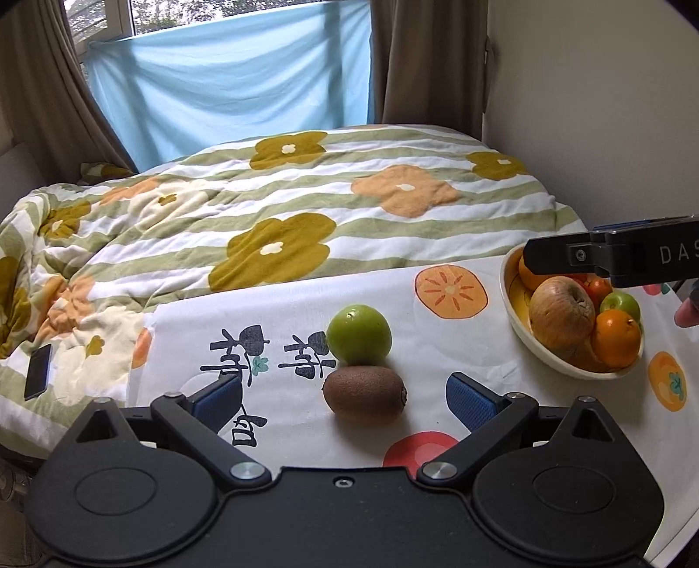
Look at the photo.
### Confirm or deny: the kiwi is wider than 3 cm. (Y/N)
Y

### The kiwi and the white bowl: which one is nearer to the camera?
kiwi

